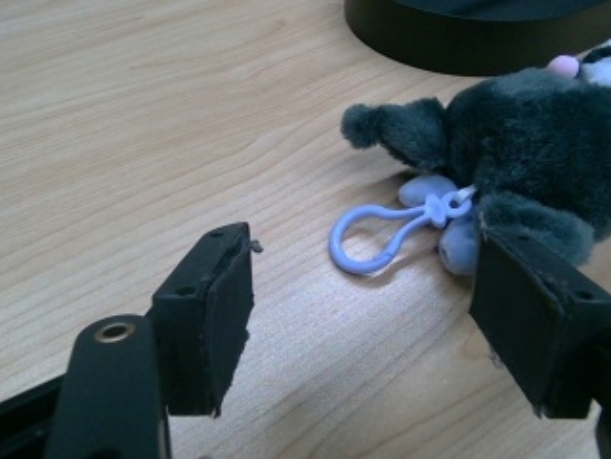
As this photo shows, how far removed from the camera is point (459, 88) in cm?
21.3

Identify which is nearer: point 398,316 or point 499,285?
point 499,285

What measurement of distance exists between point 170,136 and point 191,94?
0.111ft

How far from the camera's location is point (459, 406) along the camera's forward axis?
120 millimetres

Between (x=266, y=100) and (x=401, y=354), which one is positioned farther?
(x=266, y=100)

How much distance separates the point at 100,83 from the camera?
23.3cm

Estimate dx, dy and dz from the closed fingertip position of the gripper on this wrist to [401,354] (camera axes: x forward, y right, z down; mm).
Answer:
(18, 16, 32)

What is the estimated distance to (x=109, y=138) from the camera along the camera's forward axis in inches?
8.02

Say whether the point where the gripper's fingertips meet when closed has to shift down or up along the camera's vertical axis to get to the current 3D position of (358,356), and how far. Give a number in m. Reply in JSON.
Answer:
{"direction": "down", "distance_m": 0.033}

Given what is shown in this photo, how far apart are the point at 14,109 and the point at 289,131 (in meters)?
0.147

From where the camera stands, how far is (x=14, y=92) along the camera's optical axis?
232 mm

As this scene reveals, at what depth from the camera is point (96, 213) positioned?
0.175m

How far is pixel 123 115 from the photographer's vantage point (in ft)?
0.704

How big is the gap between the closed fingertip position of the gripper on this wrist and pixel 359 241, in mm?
46

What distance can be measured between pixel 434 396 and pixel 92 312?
0.383 feet

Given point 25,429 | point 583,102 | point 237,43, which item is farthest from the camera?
point 237,43

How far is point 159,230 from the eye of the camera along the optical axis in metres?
0.167

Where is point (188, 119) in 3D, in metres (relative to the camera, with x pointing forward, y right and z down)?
(0.210, -0.058, -0.055)

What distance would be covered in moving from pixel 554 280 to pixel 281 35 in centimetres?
23.1

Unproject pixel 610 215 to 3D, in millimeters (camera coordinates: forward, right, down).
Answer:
(123, 94, -4)

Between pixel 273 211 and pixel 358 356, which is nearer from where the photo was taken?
pixel 358 356

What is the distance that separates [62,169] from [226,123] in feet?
0.252

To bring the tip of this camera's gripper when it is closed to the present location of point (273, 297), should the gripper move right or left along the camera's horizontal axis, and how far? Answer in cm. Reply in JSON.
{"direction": "left", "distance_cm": 2.6}

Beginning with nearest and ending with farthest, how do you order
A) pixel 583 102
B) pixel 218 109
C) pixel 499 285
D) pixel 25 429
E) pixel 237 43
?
pixel 25 429 < pixel 499 285 < pixel 583 102 < pixel 218 109 < pixel 237 43

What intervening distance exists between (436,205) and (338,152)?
5.9 centimetres

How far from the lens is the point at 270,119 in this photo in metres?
0.206

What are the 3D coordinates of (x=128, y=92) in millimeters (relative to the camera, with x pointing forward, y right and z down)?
(226, -94, -73)
